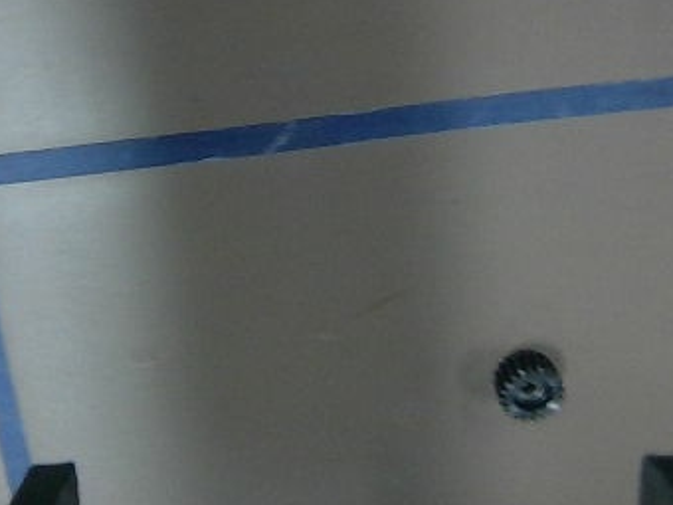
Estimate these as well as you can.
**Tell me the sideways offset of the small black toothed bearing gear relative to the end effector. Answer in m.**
0.070 m to the right

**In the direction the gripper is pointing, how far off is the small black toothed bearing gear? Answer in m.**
0.149 m

